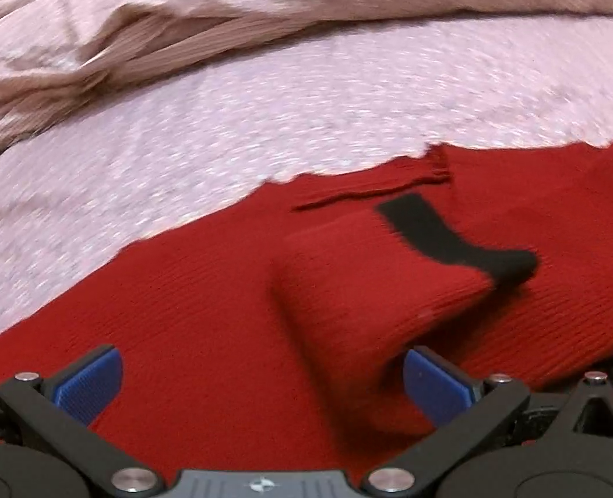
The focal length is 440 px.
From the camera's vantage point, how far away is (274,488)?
58 mm

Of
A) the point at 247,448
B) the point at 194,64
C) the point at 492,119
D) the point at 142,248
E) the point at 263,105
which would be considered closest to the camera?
the point at 247,448

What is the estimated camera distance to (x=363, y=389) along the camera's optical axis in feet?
0.550

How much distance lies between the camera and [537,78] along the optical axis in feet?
1.398

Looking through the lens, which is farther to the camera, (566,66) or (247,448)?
(566,66)

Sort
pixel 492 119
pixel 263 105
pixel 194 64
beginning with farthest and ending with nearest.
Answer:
pixel 194 64 > pixel 263 105 > pixel 492 119

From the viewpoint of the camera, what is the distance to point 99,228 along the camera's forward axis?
0.338m

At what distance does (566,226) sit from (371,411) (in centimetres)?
18.5

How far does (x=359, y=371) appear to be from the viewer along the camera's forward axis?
0.547ft

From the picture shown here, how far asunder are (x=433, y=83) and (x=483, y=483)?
449 mm

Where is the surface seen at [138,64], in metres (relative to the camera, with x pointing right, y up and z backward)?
(-0.221, 0.249, -0.515)

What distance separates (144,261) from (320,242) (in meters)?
0.124

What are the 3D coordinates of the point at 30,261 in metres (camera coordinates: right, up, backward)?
(-0.236, -0.010, -0.319)

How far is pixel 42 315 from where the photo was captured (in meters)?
0.259

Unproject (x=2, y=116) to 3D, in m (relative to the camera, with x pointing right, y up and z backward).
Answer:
(-0.422, 0.189, -0.480)

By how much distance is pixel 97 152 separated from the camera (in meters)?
0.434

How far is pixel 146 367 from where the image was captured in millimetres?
226

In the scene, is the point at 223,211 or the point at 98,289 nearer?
the point at 98,289

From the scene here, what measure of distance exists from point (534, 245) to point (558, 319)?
0.207 feet

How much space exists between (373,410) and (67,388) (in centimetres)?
12.1

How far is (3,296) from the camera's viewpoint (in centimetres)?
29.3

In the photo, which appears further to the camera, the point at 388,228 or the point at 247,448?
the point at 388,228

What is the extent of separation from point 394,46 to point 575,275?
15.95 inches
